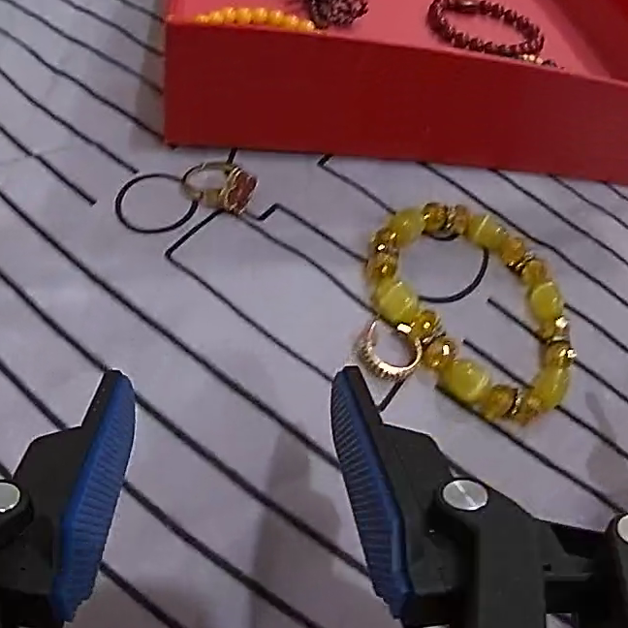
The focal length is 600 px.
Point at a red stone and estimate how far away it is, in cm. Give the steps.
Position in the image: (233, 190)
Opposite edges: (185, 173), (252, 195)
Span in the image = √((252 − 185)² + (195 − 173)²) = 71 px
Physical span ≈ 2.4 cm
Distance = focal length × physical span ÷ span in the image = 600 × 2.4 ÷ 71 = 20.3 cm
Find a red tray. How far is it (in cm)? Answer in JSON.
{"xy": [422, 126], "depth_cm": 19.2}
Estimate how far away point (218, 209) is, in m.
0.186
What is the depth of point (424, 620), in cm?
6.3
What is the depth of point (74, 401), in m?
0.141
